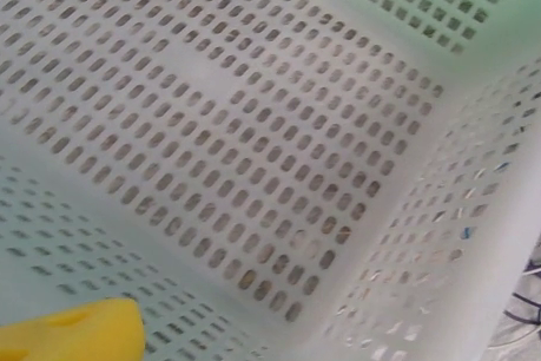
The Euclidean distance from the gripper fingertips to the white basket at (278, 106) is 19cm.
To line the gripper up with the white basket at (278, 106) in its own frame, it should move 4cm left and 2cm down.
